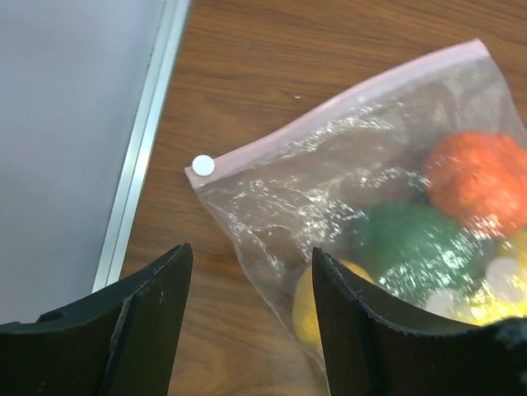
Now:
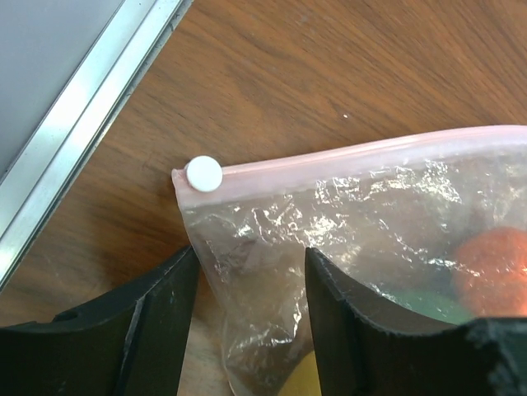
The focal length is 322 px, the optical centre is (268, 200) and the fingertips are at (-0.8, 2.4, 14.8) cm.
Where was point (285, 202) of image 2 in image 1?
[261, 167]
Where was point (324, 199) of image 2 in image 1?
[288, 157]
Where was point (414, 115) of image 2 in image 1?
[357, 75]
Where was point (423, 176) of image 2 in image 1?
[374, 116]
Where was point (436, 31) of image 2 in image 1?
[357, 6]
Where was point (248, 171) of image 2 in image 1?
[232, 155]
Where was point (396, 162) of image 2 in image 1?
[346, 113]
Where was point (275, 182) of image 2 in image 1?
[252, 156]
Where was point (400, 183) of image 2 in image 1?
[355, 126]
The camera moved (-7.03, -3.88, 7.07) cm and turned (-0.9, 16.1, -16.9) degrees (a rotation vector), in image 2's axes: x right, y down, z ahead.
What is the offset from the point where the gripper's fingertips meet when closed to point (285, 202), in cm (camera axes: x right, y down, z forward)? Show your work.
Same point in image 1: (261, 167)
Lens distortion: small
Without the rotation = (261, 167) rotated by (0.9, -16.1, 16.9) degrees = (180, 146)
Parallax in x = 180 - 285 = -105 px
Pixels from centre = 180 - 268 = -88 px
Depth = (focal length × move right - pixels from centre × move ahead) / parallax = (322 × (-7.03) - (-88) × 7.07) / (-105) = (-2263.66 - (-622.16)) / (-105) = -1641.5 / (-105) = 15.6 cm
Right of the camera = (x - centre x) × depth / focal length = (285 - 268) × 15.6 / 322 = 0.8 cm
Down from the camera = (y - centre y) × depth / focal length = (202 - 200) × 15.6 / 322 = 0.1 cm
Offset = (right, down, depth) - fingertips = (0.8, 0.1, 15.6) - (-0.8, 2.4, 14.8) = (1.6, -2.3, 0.8) cm
Would the fingertips close on that exact spot? no
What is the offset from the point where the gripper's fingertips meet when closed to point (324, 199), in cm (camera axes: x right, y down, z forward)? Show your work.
Same point in image 1: (288, 157)
Lens distortion: small
Without the rotation = (288, 157) rotated by (0.9, -16.1, 16.9) degrees = (210, 145)
Parallax in x = 210 - 324 = -114 px
Pixels from centre = 210 - 268 = -58 px
Depth = (focal length × move right - pixels from centre × move ahead) / parallax = (322 × (-7.03) - (-58) × 7.07) / (-114) = (-2263.66 - (-410.06)) / (-114) = -1853.6 / (-114) = 16.3 cm
Right of the camera = (x - centre x) × depth / focal length = (324 - 268) × 16.3 / 322 = 2.8 cm
Down from the camera = (y - centre y) × depth / focal length = (199 - 200) × 16.3 / 322 = -0.1 cm
Offset = (right, down, depth) - fingertips = (2.8, -0.1, 16.3) - (-0.8, 2.4, 14.8) = (3.6, -2.5, 1.5) cm
Would the fingertips close on that exact spot? no
